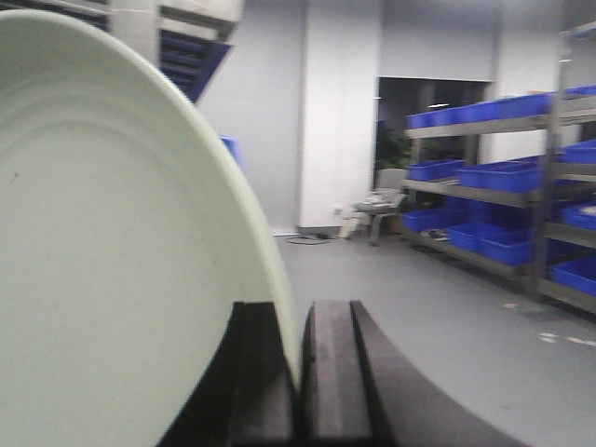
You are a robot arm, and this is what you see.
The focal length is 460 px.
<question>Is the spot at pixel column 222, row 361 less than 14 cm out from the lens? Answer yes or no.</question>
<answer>Yes</answer>
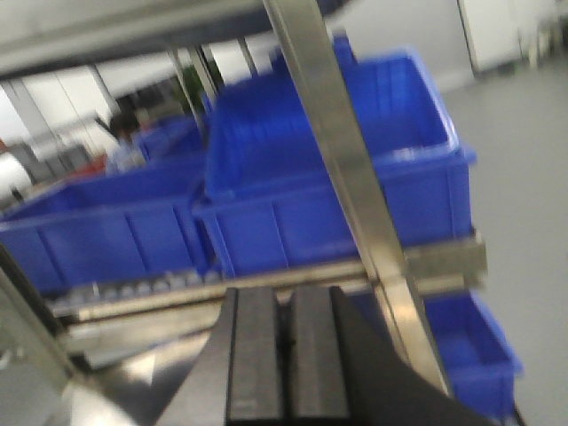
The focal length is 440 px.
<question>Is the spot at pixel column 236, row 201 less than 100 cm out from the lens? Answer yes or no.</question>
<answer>Yes</answer>
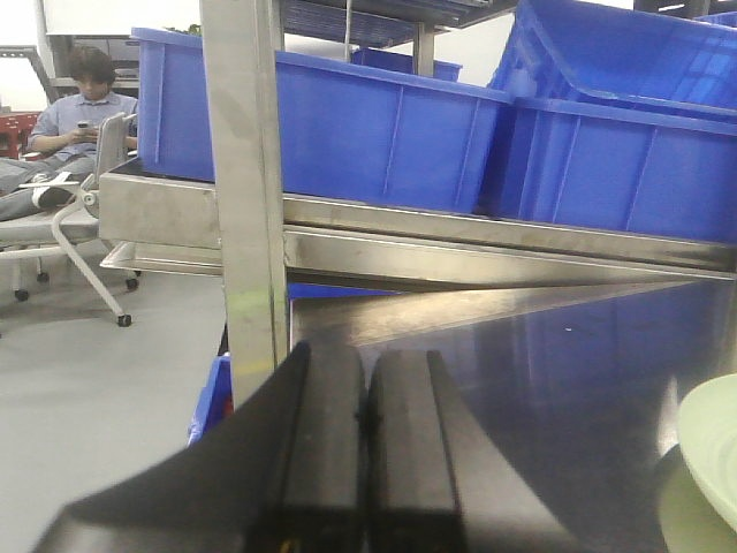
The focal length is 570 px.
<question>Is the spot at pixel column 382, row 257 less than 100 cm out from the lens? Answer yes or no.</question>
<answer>Yes</answer>
